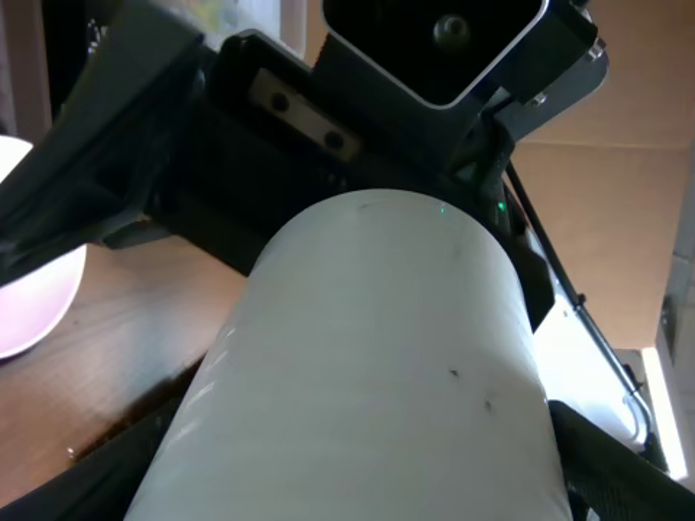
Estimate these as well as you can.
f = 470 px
**Question:** Estimate how far from the lens pixel (355, 135) is. In cm, please. Round it.
**Answer:** Roughly 14 cm.

**Question:** Estimate how far from the lens pixel (561, 180) is. In cm, please. Round it.
**Answer:** Roughly 90 cm.

**Question:** Estimate how far from the lens pixel (582, 206) is. In cm, please. Round it.
**Answer:** Roughly 91 cm.

**Question:** Estimate how far from the lens pixel (411, 120) is. In cm, please. Round it.
**Answer:** Roughly 14 cm.

**Question:** Estimate how far from the lens pixel (38, 96) is. In cm, please. Round it.
**Answer:** Roughly 33 cm.

**Question:** Estimate how far from the lens pixel (391, 403) is. In cm, please. Round it.
**Answer:** Roughly 6 cm.

**Question:** What's the camera's distance to pixel (89, 408) (cm)? Round it.
**Answer:** Roughly 42 cm.

**Question:** How far apart, point to point, are pixel (38, 96) and pixel (411, 120) (cm)? Round it.
**Answer:** Roughly 31 cm.

